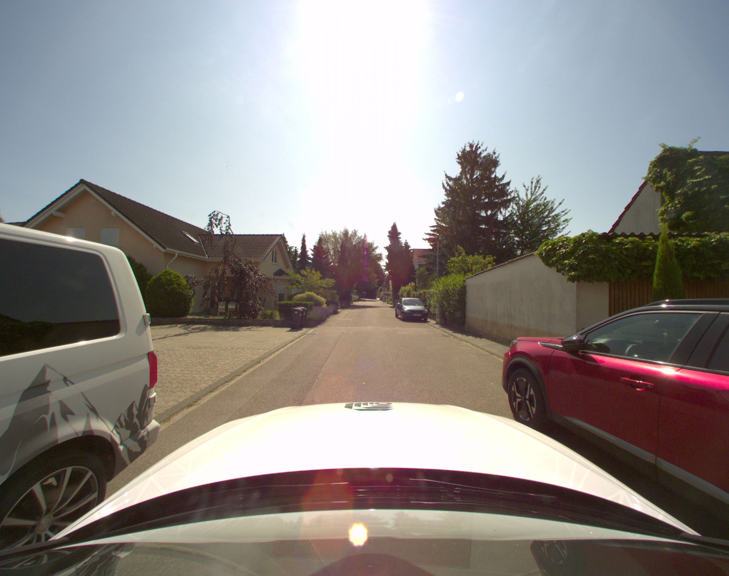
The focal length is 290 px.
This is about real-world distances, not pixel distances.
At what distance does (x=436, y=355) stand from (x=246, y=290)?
1070cm

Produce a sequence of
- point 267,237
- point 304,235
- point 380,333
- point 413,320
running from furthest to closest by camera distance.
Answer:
point 304,235, point 267,237, point 413,320, point 380,333

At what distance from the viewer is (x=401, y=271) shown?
141 ft

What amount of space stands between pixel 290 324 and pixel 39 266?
42.5 feet

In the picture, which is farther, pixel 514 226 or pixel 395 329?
pixel 514 226

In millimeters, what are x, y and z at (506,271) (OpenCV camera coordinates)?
(4403, -508, 8927)

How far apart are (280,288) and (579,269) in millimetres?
22964

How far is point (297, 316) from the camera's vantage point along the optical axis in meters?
13.1

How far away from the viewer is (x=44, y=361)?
4.90 feet

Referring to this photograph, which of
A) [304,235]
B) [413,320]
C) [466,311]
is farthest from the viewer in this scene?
[304,235]

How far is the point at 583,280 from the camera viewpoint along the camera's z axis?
5.94 meters

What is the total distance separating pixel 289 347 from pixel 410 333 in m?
5.25

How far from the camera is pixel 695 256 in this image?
17.3ft

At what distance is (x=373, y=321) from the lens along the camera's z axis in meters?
16.3

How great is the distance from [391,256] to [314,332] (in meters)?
33.5

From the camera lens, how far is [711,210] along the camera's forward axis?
6802 mm

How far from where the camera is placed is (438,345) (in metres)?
8.82

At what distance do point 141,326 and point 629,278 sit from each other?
759 centimetres

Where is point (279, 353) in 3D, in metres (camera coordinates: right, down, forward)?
(-2.27, 1.73, 7.65)

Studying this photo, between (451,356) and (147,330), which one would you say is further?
(451,356)

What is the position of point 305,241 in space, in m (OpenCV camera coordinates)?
(-7.72, -5.99, 37.56)

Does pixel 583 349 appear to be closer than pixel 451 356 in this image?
Yes

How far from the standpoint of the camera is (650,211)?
28.5ft
